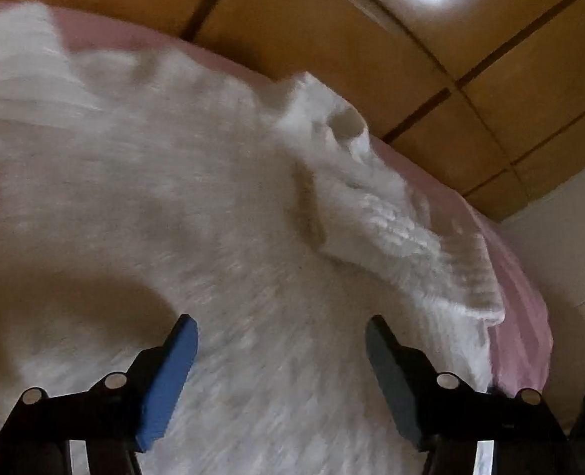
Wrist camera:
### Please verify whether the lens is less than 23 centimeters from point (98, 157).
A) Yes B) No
A

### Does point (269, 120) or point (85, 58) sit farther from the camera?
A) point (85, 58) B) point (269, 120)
B

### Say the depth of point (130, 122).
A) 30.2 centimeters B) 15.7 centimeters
B

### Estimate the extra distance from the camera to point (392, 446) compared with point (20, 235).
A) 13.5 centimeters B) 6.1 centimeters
B

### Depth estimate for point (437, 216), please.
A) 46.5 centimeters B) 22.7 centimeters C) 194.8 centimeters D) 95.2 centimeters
A

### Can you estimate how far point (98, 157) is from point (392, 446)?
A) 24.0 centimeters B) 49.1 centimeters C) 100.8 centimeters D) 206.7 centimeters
A

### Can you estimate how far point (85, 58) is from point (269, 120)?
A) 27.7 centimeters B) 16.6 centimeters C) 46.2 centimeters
B

